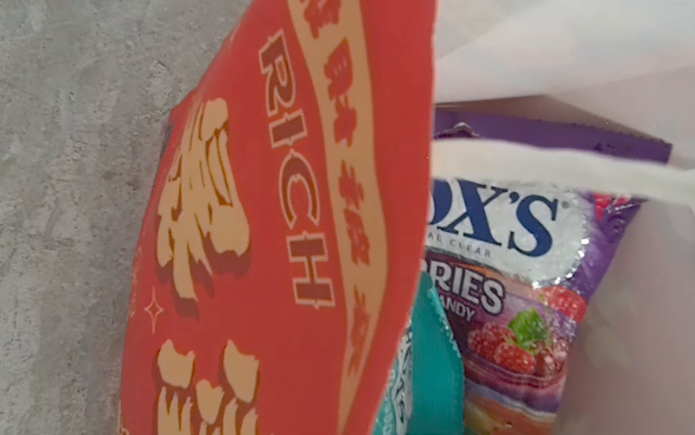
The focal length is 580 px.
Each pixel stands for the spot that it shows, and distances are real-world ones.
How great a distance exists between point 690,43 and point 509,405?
0.423ft

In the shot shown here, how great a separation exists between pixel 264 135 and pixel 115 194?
22.0 cm

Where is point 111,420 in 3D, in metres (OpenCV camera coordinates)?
(-0.117, 0.092, 0.302)

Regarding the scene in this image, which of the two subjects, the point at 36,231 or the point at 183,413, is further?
the point at 36,231

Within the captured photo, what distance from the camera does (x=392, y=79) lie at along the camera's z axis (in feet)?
0.25

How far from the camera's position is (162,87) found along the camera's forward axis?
1.055ft

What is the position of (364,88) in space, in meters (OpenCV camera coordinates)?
(0.002, -0.018, 0.083)

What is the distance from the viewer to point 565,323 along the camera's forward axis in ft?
0.68

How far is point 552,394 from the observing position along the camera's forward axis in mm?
215

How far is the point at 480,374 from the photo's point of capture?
221 mm

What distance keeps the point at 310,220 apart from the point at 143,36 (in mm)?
264

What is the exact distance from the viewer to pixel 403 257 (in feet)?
0.25

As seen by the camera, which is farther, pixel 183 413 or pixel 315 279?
pixel 183 413

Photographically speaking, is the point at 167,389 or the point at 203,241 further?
the point at 167,389

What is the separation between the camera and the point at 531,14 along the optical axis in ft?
0.42

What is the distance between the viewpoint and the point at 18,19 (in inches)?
11.58

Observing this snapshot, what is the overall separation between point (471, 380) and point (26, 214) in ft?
0.73
